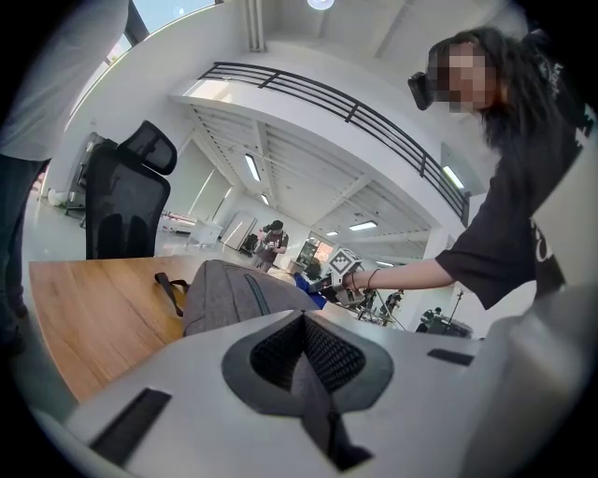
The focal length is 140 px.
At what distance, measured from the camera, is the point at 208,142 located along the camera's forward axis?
9.750ft

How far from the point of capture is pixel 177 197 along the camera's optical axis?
3.13 m

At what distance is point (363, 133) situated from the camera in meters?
1.60

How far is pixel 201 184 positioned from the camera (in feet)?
12.39

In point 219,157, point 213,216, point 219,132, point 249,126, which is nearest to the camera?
point 249,126

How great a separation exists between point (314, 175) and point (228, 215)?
11.271ft

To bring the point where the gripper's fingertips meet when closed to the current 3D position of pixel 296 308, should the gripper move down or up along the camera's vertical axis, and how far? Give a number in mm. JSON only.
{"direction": "down", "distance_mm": 56}

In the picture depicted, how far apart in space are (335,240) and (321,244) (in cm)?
54.6

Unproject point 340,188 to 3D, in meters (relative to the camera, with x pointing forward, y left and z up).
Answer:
(2.869, -0.840, 1.112)

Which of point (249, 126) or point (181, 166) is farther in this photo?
point (181, 166)

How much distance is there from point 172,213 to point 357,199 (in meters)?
4.91

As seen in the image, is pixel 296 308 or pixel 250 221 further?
pixel 250 221

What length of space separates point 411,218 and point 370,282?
310.9cm

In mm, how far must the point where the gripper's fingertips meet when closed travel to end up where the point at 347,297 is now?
322

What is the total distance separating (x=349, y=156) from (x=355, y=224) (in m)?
2.58

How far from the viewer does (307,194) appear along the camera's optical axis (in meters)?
3.86

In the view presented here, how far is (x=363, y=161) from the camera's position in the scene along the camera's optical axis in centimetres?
161.1

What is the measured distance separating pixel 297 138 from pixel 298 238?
325.1 centimetres

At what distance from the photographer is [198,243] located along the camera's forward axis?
362.8cm

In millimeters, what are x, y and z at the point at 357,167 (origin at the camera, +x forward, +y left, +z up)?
(1762, -776, 1006)

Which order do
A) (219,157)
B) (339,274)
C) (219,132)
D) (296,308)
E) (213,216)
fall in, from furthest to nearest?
(213,216) → (219,157) → (219,132) → (339,274) → (296,308)

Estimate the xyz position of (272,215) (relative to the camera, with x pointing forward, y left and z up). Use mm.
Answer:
(4865, 1017, 870)

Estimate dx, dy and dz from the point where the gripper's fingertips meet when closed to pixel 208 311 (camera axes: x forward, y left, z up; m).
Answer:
(0.045, 0.130, -0.041)

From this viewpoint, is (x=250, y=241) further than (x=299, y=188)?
Yes

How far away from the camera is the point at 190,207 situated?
12.415 feet

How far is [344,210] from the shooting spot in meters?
3.70

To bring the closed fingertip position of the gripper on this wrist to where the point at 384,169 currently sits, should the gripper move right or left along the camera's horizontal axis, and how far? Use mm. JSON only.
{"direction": "right", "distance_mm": 1112}
